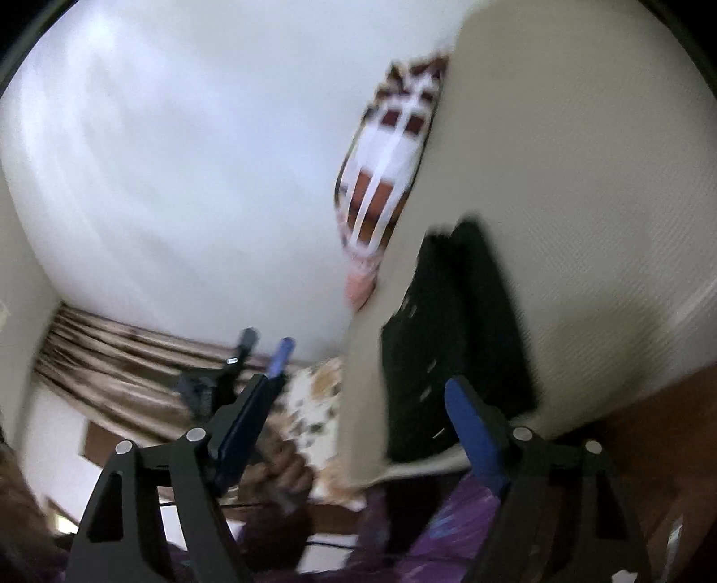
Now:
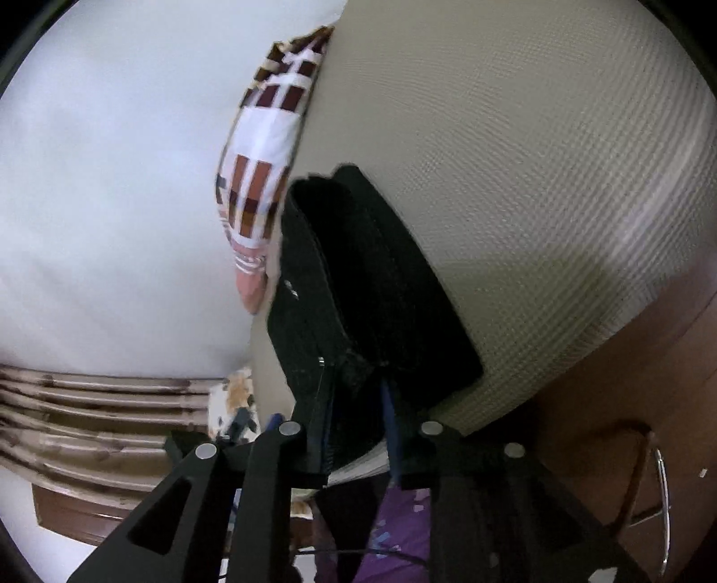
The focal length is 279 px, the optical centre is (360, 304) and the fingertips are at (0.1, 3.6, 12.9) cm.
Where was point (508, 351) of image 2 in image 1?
[565, 386]
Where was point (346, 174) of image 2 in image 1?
[469, 233]
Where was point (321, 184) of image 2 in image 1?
[454, 244]
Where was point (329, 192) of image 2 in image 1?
[459, 251]
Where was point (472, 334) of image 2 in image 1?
[539, 368]
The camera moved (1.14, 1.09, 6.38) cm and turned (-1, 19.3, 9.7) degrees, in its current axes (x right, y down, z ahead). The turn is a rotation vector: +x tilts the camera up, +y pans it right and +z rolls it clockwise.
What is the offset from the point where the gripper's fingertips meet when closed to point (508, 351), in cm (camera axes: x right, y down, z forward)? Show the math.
Match in image 1: (565, 386)
Lens distortion: too large to triangulate
Estimated depth: about 10.9 cm
Right of the camera: about 6.6 cm
Down from the camera: about 2.1 cm
Offset = (right, down, depth) - fingertips = (6.6, 2.1, 10.9) - (0.1, 3.6, 12.9) = (6.5, -1.5, -2.0) cm
Between the fingers? no
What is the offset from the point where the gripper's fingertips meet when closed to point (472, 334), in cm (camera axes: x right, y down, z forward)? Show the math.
Match in image 1: (539, 368)
Lens distortion: too large to triangulate
Estimated depth: about 13.0 cm
Right of the camera: about 5.6 cm
Down from the camera: about 1.5 cm
Offset = (right, down, depth) - fingertips = (5.6, 1.5, 13.0) - (0.1, 3.6, 12.9) = (5.5, -2.1, 0.1) cm
Between the fingers? no
